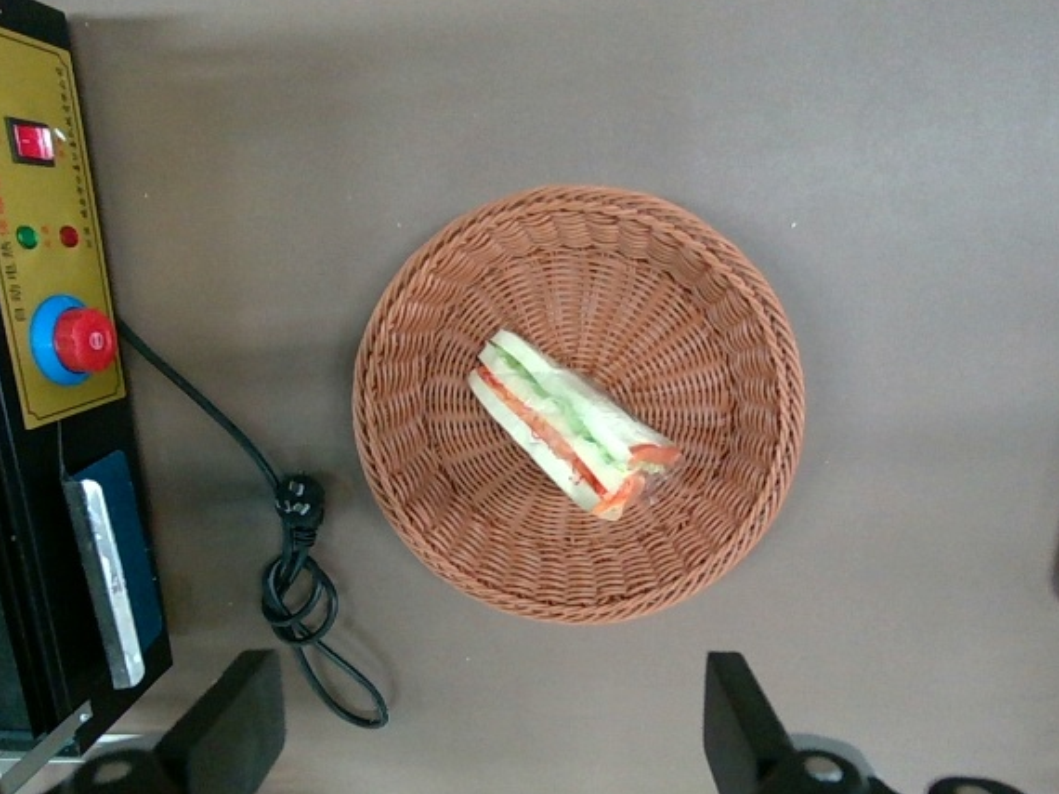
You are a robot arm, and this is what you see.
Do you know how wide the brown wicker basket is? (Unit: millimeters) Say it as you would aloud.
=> Two hundred eighty-eight millimetres.
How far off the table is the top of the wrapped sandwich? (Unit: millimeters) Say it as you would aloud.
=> One hundred thirty-two millimetres.
